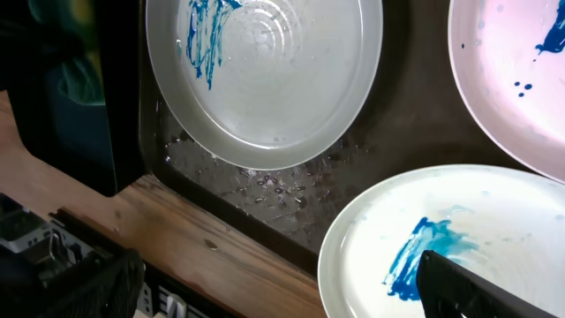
Q: How far past the fingertips, in the pointing direction, is the plate located at (263, 63) (inches)? Tell me briefly.
A: It's 6.0 inches.
Q: If the end effector should aim straight at the plate located at (263, 63), what in-plane move is needed (inches)? Tell me briefly.
A: 0.5 inches left and 1.8 inches up, roughly.
